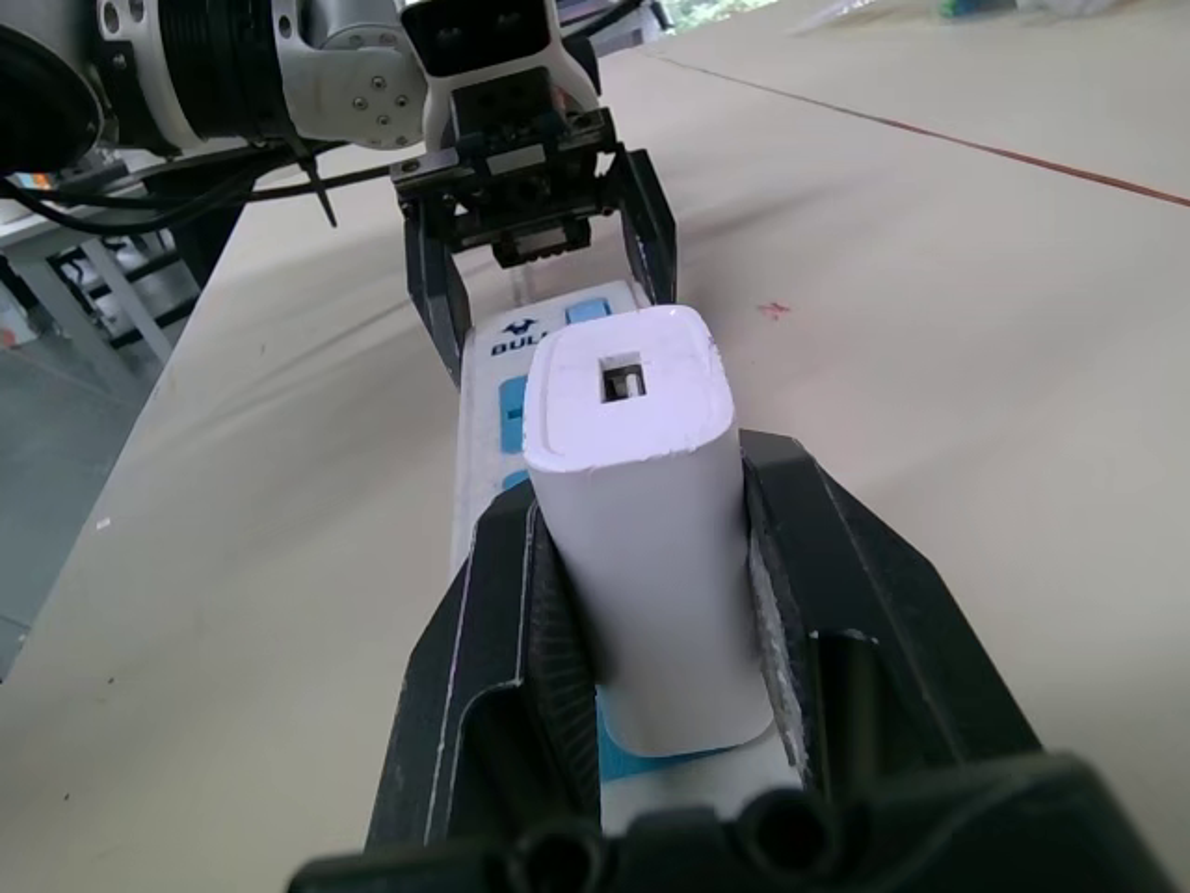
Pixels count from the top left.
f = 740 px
is the charger over 0.04 metres wide Answer: No.
Compute the real length of the charger. Roughly is fine. Tell me briefly. Answer: From one end to the other, the charger is roughly 0.06 metres.
